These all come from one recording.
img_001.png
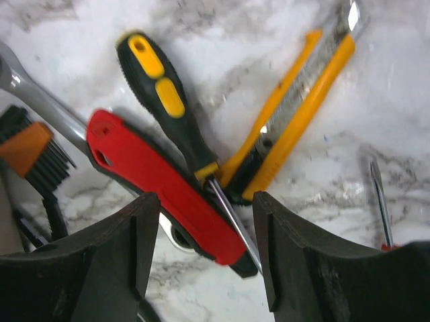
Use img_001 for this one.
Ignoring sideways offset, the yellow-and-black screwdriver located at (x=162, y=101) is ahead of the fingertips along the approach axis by 51 mm.
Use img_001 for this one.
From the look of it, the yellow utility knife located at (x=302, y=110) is 158 mm from the camera.
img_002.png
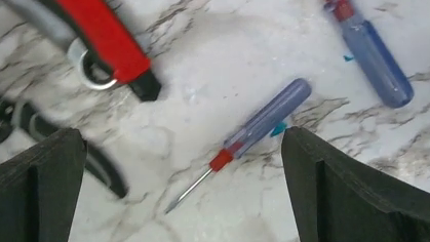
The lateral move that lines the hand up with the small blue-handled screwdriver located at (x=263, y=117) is 49 mm to the right.
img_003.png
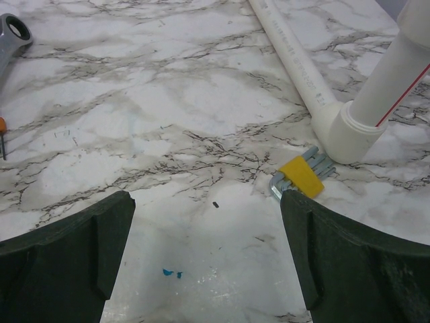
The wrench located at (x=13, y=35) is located 293 mm from the end effector's fingertips.
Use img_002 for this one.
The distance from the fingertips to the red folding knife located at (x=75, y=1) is 169 mm.
